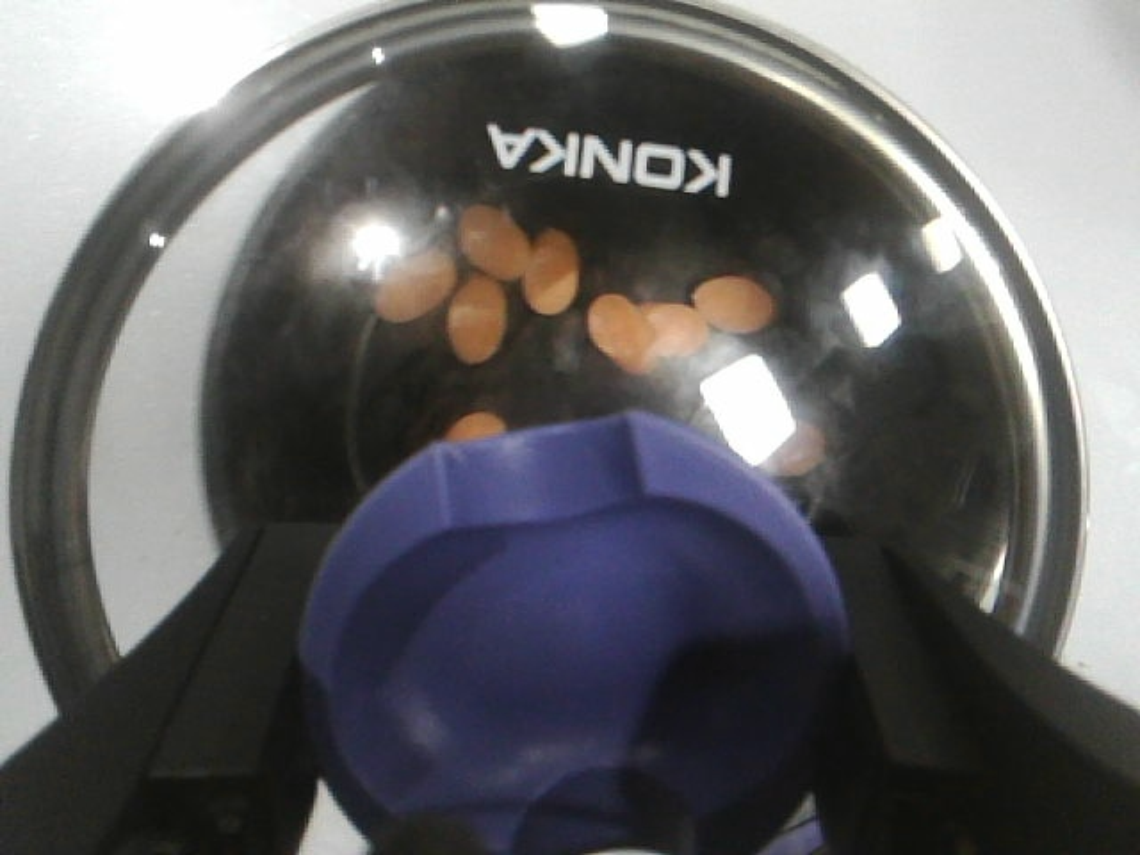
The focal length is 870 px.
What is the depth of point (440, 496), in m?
0.080
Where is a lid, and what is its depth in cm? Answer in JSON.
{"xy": [476, 218], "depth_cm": 25.7}
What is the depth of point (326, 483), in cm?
24.8
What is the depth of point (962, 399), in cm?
23.6
